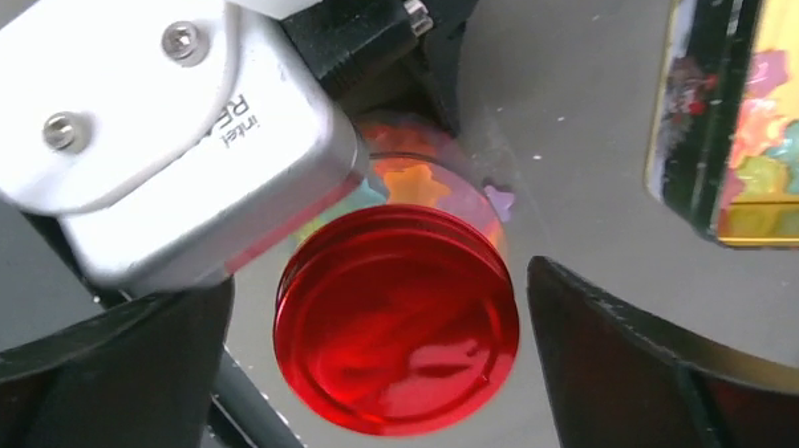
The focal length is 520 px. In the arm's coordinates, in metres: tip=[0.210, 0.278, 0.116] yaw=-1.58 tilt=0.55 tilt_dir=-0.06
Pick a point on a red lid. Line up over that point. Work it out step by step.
Red lid: at (396, 332)
Spot straight below the gripper: (381, 266)
Error right in the image ≈ 0.003 m
Error up in the image ≈ -0.007 m
Image right, in the arm's axes = (cos(yaw), sin(yaw)) = (cos(-1.58), sin(-1.58)) = (-0.009, -1.000)
Image up, in the arm's axes = (-sin(yaw), cos(yaw)) = (1.000, -0.009)
Move = error right × image right + error up × image up = 0.003 × (-0.009, -1.000) + (-0.007) × (1.000, -0.009) = (-0.007, -0.003) m
Target = tip + move = (0.210, 0.278) + (-0.007, -0.003) = (0.203, 0.275) m
Distance to move = √((-0.007)² + (-0.003)²) = 0.008 m
Lined up to begin with (within 0.02 m)? 0.008 < 0.02, so yes
